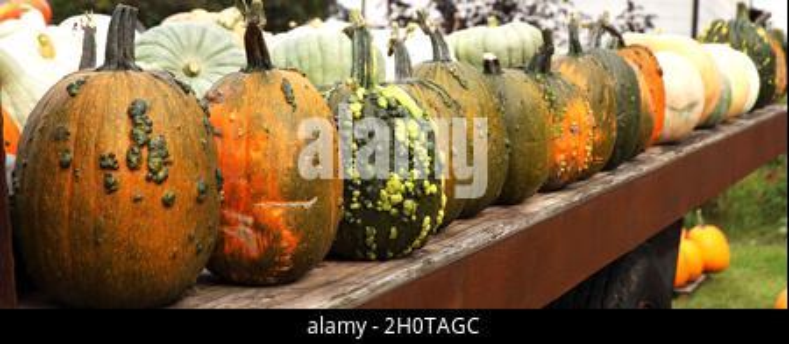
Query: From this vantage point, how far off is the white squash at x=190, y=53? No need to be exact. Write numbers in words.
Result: two hundred thirty-nine centimetres
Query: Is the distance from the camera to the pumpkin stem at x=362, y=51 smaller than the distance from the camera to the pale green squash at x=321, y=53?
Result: yes
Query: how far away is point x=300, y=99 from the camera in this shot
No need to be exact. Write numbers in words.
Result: two hundred one centimetres
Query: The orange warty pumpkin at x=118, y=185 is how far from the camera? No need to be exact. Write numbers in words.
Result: one hundred eighty-one centimetres
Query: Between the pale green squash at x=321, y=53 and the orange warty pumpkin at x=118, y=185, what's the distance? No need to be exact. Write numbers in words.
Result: ninety-one centimetres
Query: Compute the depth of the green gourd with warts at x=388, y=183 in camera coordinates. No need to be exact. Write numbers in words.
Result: two hundred thirteen centimetres
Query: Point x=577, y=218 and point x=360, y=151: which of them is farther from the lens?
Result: point x=577, y=218
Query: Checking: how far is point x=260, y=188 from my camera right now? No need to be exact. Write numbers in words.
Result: one hundred ninety-seven centimetres
